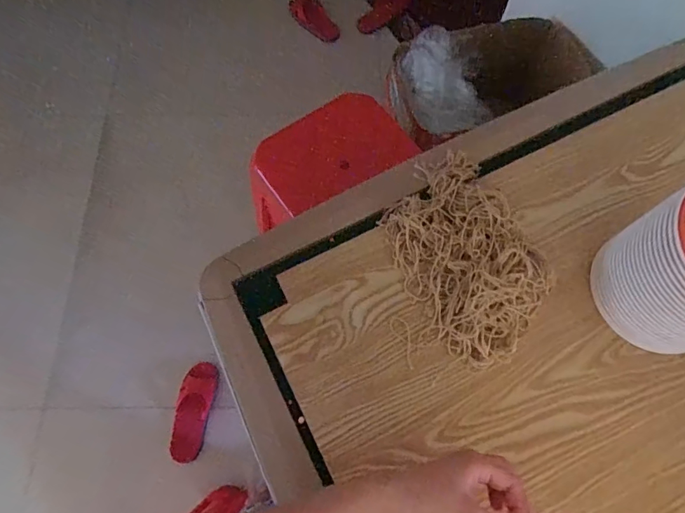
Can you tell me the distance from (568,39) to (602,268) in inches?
28.16

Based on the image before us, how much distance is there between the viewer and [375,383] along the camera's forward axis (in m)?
0.560

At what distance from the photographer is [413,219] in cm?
59.7

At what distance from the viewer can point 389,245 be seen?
0.605 m

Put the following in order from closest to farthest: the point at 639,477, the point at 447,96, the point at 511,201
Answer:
1. the point at 639,477
2. the point at 511,201
3. the point at 447,96

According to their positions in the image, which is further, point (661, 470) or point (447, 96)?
point (447, 96)

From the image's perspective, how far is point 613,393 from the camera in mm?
546

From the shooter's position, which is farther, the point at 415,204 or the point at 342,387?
the point at 415,204

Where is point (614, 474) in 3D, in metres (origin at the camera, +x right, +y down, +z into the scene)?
(0.310, 0.248, 0.516)

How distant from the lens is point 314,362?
1.852ft

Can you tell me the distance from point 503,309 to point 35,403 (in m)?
1.462

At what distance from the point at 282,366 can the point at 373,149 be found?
1.657 feet

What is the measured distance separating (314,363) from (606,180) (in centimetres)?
48.6

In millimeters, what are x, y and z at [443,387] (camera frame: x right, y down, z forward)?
(123, 160, 552)

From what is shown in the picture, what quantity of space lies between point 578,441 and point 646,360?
13.4 centimetres

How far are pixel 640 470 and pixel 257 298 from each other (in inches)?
19.56

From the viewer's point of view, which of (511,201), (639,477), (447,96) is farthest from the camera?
(447,96)

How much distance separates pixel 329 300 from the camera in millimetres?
587

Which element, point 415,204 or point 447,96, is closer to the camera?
point 415,204

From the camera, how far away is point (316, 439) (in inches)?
21.07

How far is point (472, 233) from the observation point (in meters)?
0.577

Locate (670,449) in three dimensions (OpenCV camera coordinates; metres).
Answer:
(0.381, 0.224, 0.528)

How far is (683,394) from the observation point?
1.792ft
